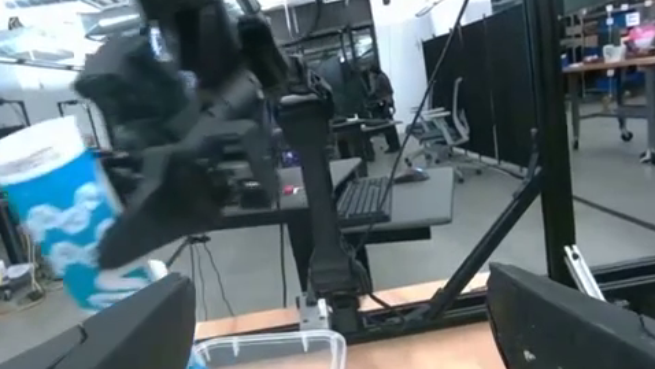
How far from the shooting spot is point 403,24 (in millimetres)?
5426

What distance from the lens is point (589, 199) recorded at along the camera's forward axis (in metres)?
3.479

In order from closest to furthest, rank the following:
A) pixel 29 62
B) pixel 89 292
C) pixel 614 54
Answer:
pixel 89 292
pixel 614 54
pixel 29 62

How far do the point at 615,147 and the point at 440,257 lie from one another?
307.8cm

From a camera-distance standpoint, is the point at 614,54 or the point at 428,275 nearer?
the point at 428,275

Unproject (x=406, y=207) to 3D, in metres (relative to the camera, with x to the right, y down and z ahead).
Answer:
(0.210, 0.064, 1.214)

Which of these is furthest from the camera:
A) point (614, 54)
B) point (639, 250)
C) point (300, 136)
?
point (614, 54)

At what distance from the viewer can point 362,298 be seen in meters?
0.838

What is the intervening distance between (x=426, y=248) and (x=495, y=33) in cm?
195.2

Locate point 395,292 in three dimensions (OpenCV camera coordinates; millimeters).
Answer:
(129, 209, 857)

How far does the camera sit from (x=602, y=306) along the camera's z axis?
0.263ft

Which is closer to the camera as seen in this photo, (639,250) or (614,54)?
(639,250)

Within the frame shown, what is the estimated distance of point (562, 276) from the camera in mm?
733

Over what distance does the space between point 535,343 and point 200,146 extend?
0.662ft

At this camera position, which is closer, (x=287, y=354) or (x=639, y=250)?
(x=287, y=354)

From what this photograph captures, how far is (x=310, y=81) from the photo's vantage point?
61.1 centimetres

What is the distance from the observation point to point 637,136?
4.958 metres

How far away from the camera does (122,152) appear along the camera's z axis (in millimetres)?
293

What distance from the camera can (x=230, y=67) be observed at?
0.332 m

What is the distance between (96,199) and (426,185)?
4.105ft

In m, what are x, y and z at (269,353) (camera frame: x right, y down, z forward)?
(-0.069, 0.198, 0.511)

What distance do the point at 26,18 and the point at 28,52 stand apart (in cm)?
38.1

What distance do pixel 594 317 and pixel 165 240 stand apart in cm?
22.4
